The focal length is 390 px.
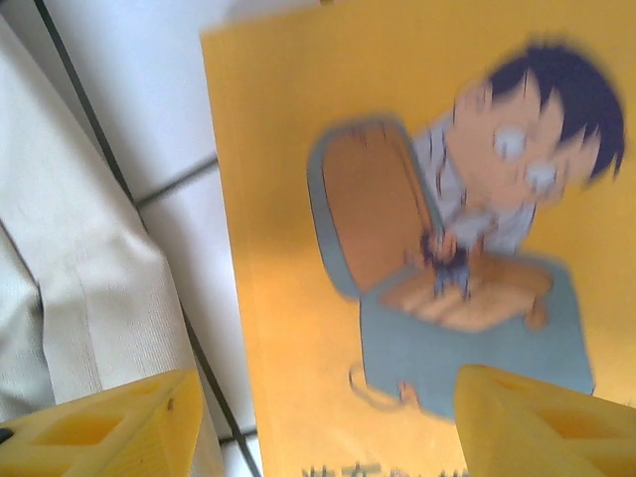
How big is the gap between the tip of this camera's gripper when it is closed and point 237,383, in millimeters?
71

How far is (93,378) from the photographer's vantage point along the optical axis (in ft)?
0.448

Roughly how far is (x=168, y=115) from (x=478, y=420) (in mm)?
137

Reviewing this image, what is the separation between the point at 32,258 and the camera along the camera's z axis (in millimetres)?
141

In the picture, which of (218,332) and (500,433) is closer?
(500,433)

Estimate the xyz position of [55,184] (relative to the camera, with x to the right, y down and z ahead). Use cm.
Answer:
(-9.0, -2.0, 13.3)

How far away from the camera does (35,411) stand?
14.6 centimetres

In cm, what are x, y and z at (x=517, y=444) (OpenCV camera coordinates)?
(3.3, 3.3, 6.4)

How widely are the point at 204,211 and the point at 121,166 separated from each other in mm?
39

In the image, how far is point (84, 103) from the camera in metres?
0.151

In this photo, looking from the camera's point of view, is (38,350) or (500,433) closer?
(500,433)

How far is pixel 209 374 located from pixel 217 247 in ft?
0.167

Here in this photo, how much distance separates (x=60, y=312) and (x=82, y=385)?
0.028 metres

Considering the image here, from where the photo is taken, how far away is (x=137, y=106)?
146 mm

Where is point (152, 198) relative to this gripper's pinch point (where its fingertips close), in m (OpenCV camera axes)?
(-0.065, -0.051, 0.057)

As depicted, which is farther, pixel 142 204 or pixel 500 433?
pixel 142 204

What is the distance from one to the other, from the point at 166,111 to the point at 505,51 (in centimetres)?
11.3

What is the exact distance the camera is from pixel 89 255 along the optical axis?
0.140 m

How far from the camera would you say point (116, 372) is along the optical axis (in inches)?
5.41

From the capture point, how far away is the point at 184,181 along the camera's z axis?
0.146 m

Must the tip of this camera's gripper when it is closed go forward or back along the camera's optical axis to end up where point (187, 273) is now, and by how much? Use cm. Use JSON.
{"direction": "forward", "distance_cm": 5.8}

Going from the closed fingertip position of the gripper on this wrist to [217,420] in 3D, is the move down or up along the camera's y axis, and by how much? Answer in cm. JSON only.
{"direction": "down", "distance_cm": 3.7}

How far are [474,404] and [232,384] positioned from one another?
100mm

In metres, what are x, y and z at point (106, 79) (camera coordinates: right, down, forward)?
(-0.080, -0.062, 0.148)

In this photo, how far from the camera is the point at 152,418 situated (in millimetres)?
69
